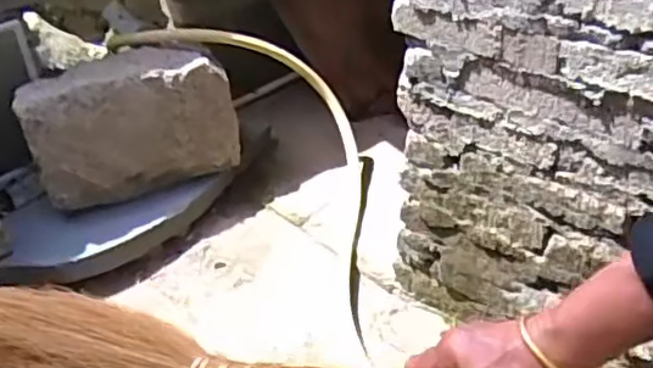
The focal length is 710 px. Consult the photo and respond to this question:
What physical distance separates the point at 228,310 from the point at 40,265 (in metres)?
0.32

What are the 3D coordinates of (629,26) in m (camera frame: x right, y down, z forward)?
(0.306, -0.160, 0.693)

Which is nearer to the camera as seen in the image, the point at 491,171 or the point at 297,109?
the point at 491,171

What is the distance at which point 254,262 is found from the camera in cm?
126.1

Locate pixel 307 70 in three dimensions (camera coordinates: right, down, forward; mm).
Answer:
(-36, -220, 1376)

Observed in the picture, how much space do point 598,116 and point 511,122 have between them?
11.6cm

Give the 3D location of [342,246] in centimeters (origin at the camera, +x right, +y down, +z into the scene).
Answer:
(3.0, 11.1, 125.7)

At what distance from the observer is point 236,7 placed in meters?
1.56

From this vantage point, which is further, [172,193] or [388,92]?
[388,92]

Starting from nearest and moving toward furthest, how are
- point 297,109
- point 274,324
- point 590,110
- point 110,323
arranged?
point 110,323, point 590,110, point 274,324, point 297,109

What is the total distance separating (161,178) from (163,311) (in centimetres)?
26.0

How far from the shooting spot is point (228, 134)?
1.34m

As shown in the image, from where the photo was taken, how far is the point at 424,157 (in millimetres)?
972

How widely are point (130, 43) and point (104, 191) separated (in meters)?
0.28

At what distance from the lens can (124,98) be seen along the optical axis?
3.981 ft

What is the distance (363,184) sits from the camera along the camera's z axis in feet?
4.49

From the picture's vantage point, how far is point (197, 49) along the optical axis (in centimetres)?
132.3

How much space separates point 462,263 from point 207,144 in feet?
1.78

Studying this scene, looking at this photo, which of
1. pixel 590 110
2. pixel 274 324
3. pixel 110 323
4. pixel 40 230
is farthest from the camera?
pixel 40 230

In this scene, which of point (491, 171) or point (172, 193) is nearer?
point (491, 171)

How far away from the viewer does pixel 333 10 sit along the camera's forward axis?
155.2 cm

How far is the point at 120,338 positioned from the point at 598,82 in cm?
55.2

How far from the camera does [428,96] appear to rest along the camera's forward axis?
0.92 meters
